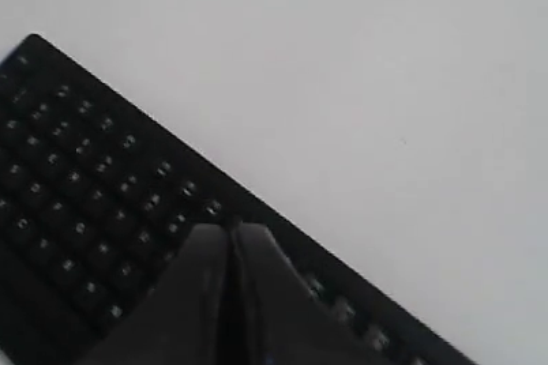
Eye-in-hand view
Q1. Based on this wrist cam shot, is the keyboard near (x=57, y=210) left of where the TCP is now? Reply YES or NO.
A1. YES

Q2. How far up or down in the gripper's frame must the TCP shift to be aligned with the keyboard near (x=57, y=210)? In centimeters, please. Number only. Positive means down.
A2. 10.8

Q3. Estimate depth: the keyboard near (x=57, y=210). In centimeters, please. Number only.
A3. 38.4

